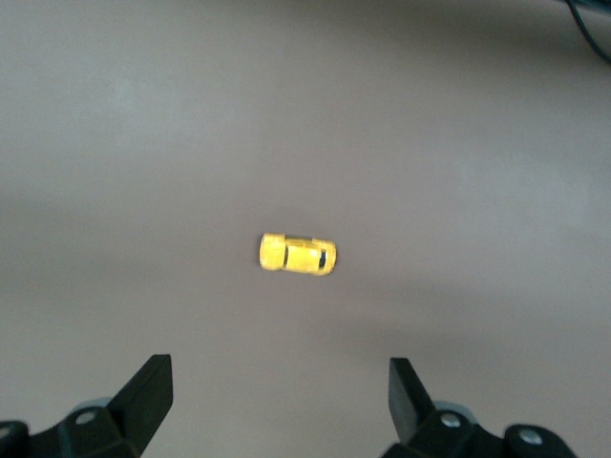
### What's the range from the camera to the spot at (168, 421)?
21.8 inches

### Find the real distance, not the image one, between the spot at (17, 76) and the spot at (278, 106).
13.8 inches

### Estimate the distance between the camera and the spot at (315, 185).
20.4 inches

### How far from the camera would you say the spot at (278, 106) is?
19.8 inches

### how far away is the spot at (256, 358) from the camera in this shot
21.5 inches

### Could you estimate how far the spot at (516, 52) is from the camera?
19.7 inches

### Let me know whether the spot at (317, 287) is farther from the camera than 10 inches. (Y/N)
Y

### Let me check the distance from the spot at (315, 185) to the spot at (168, 421).
16.4 inches

